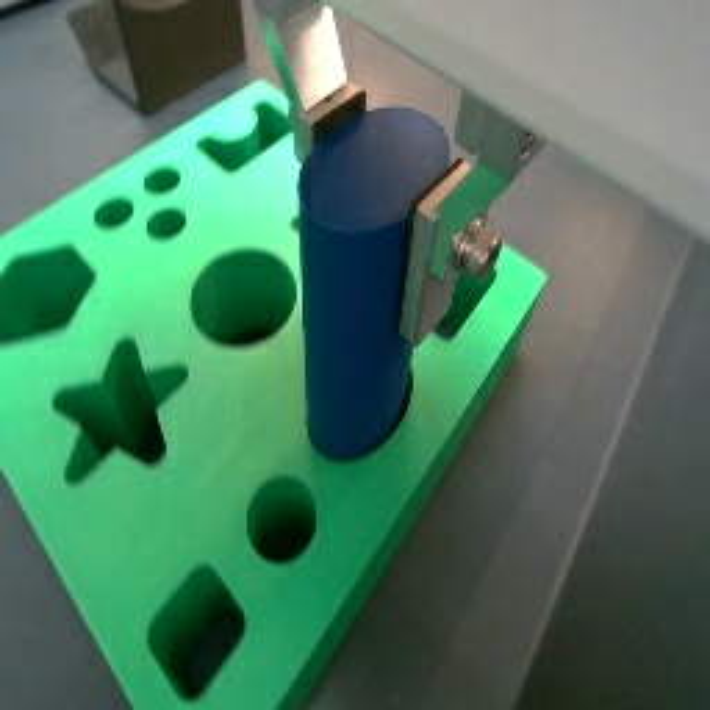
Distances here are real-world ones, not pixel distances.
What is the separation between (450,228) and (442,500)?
0.142 metres

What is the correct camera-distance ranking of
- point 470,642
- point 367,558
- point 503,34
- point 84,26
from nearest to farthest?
point 503,34
point 367,558
point 470,642
point 84,26

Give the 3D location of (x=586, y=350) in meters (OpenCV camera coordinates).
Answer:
(0.154, -0.004, 0.278)

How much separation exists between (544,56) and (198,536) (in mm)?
153

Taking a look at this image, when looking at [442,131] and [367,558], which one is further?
[367,558]

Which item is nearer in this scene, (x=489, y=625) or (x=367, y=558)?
(x=367, y=558)

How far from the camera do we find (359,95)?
0.443 ft

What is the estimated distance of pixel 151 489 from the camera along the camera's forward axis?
0.553ft

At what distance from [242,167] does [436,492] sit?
0.186 metres

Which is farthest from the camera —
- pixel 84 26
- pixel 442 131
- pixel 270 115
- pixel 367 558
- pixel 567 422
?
pixel 84 26

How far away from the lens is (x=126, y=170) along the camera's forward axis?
0.264 metres

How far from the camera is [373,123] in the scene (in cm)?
13.4

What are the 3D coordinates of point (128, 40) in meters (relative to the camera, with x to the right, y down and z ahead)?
(-0.178, -0.195, 0.351)

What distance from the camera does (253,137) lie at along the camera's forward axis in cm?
29.4

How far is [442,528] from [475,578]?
2.3cm

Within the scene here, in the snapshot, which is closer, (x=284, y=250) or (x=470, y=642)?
(x=470, y=642)

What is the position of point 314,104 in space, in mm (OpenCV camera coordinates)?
(-10, -58, 131)

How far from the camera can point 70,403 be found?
19.4 cm

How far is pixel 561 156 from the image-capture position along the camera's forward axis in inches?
15.10

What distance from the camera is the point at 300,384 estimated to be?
19.5cm

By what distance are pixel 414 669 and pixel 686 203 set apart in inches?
6.90

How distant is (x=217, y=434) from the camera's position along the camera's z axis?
181mm

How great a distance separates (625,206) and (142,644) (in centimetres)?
39.9
